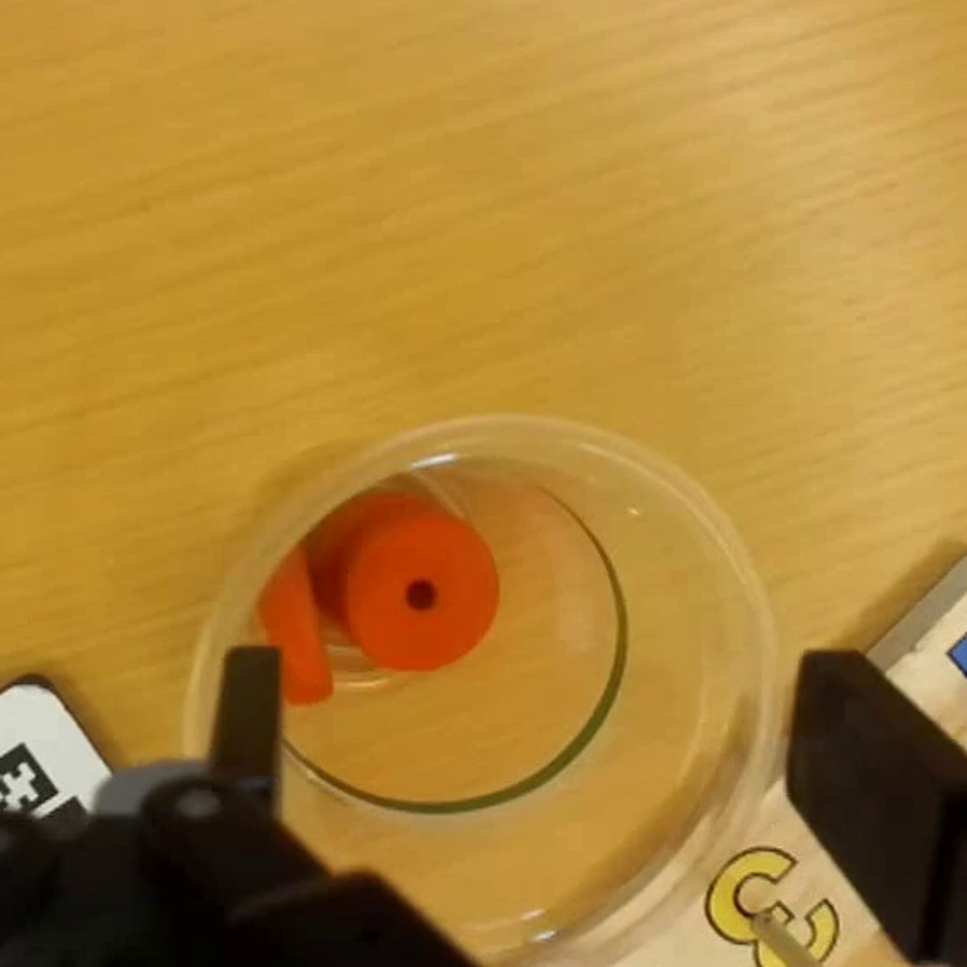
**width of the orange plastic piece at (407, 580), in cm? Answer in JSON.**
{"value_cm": 4.2}

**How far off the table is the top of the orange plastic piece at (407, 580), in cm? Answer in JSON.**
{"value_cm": 3.0}

